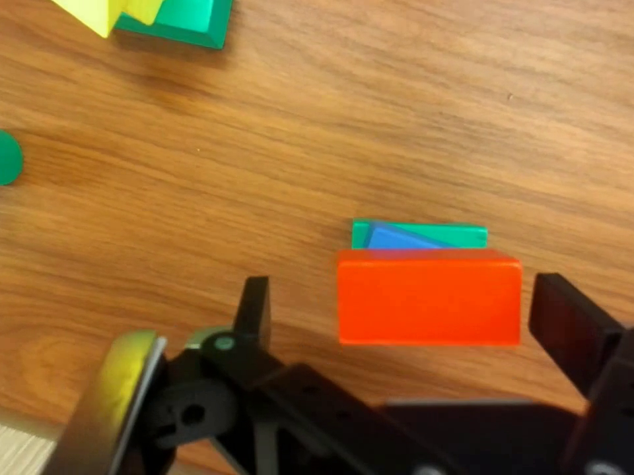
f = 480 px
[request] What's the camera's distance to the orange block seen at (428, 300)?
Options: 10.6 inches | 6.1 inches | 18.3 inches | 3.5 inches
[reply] 6.1 inches
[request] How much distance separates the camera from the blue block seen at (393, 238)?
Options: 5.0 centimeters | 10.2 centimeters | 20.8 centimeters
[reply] 20.8 centimeters
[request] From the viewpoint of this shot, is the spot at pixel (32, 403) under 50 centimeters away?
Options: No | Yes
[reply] Yes
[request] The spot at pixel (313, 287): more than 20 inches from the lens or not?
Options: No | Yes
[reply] No
